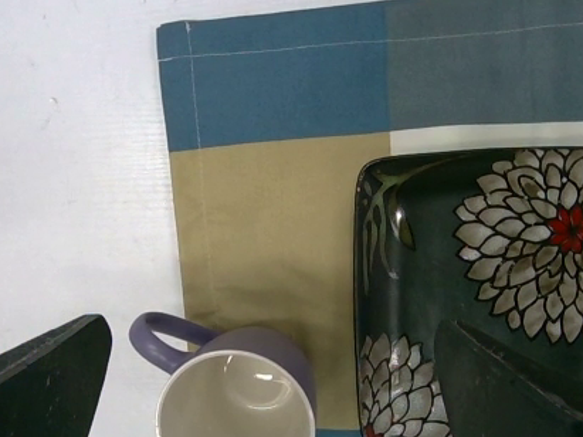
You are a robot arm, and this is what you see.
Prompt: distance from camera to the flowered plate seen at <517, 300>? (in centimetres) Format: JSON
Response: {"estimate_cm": 34.8}

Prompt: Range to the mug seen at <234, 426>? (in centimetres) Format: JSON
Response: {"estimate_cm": 33.6}

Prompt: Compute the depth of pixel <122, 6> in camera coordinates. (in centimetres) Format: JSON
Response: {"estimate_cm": 36.8}

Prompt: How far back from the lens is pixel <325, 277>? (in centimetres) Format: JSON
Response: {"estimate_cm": 36.2}

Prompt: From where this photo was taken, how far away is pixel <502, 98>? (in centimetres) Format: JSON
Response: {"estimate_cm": 35.0}

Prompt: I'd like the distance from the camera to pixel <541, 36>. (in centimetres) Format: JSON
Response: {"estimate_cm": 34.7}

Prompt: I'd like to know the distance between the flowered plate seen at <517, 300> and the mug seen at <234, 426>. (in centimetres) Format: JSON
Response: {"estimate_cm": 19.5}

